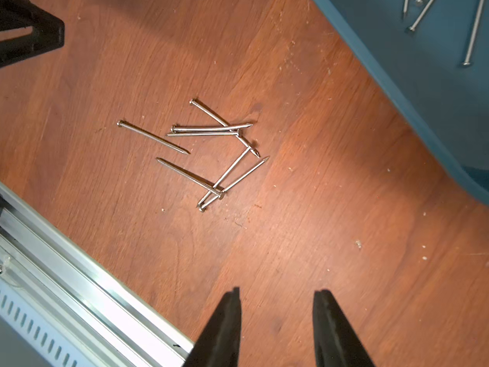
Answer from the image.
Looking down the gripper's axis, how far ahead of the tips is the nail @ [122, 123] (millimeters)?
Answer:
163 mm
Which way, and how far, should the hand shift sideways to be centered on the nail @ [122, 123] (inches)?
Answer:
left: 5.8 in
